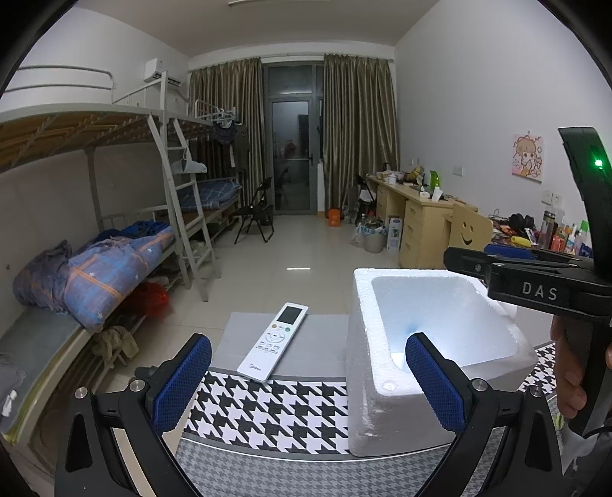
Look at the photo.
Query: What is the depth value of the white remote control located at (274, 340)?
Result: 37.0 cm
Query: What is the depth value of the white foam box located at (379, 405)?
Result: 14.3 cm
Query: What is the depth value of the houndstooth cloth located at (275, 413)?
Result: 27.0 cm
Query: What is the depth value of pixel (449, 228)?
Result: 126.4 cm
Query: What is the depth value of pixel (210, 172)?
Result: 337.3 cm
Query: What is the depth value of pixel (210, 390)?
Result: 29.4 cm
